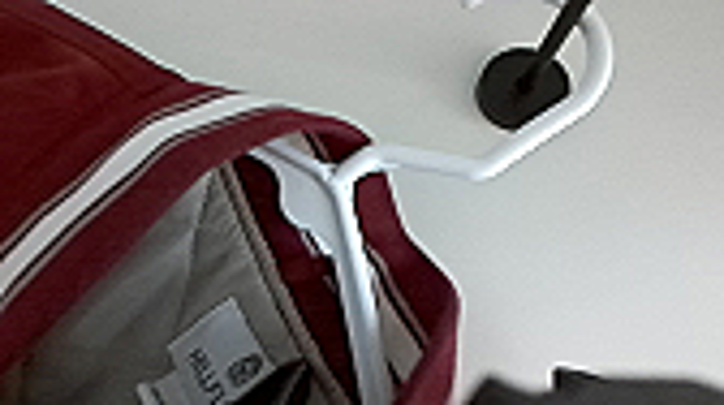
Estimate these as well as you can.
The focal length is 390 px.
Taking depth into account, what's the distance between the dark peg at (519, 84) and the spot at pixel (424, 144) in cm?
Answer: 5.3 cm
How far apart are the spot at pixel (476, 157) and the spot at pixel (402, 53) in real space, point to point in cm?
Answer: 6.9 cm
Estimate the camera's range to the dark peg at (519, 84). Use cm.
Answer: 18.6 cm
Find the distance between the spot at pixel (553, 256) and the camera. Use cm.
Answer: 17.7 cm
